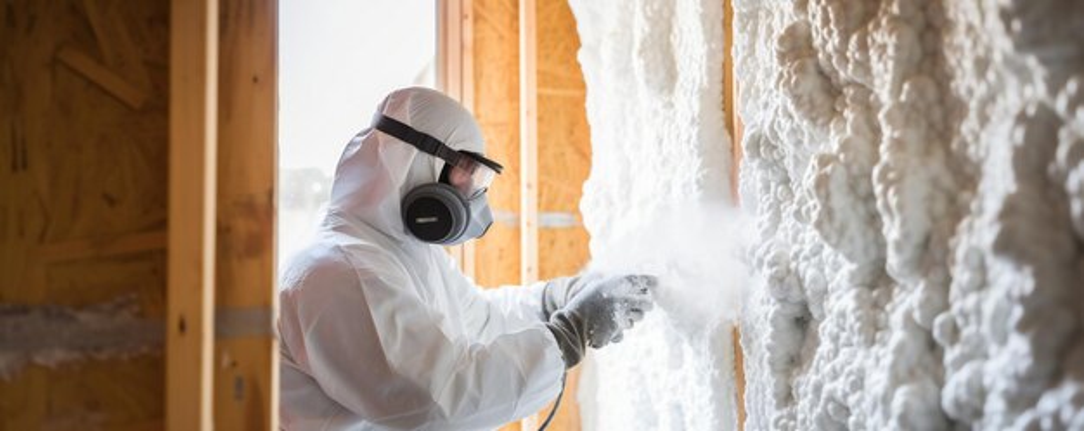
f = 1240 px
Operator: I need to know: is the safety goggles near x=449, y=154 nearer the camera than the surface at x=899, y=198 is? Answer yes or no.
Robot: no
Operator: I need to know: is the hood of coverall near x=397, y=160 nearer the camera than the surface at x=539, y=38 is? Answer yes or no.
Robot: yes
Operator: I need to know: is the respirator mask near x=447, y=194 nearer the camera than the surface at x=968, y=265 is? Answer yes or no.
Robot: no
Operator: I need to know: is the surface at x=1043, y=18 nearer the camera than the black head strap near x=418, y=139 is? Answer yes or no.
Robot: yes
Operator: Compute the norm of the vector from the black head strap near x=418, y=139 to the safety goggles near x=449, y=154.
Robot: 6.0 centimeters
